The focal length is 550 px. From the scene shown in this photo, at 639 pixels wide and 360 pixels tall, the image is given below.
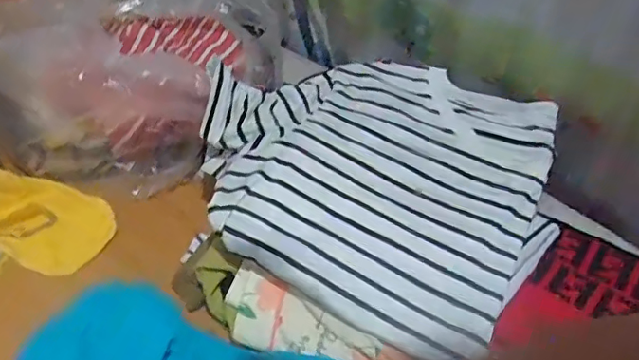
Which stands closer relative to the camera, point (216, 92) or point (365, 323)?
point (365, 323)

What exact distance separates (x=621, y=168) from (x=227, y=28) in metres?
0.477

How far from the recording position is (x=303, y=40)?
810mm

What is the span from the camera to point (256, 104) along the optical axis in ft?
1.803

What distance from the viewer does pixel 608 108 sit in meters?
0.578

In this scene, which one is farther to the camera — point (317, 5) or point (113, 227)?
point (317, 5)

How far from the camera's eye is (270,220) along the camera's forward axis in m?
0.456

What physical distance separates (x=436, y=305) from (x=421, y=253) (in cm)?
4.4

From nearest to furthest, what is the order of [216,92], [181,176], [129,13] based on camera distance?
1. [216,92]
2. [181,176]
3. [129,13]

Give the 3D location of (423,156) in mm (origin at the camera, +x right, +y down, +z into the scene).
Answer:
(98, -22, 528)

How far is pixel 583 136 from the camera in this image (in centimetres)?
60.9

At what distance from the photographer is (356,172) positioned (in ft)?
1.661

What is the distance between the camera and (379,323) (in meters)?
0.441

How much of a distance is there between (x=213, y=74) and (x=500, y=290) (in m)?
0.327

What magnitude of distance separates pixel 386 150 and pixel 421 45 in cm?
25.6

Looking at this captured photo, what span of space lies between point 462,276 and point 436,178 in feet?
0.314

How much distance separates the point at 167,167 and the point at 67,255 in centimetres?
13.6

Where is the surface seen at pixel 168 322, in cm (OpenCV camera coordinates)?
(-13.0, 12.2, 46.9)

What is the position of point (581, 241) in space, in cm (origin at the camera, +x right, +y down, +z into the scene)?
(27.4, 6.4, 59.5)

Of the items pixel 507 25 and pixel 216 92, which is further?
pixel 507 25

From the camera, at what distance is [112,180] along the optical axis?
0.608 m

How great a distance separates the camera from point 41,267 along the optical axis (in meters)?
0.541

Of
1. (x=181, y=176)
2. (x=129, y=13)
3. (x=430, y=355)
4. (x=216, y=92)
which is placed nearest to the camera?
(x=430, y=355)
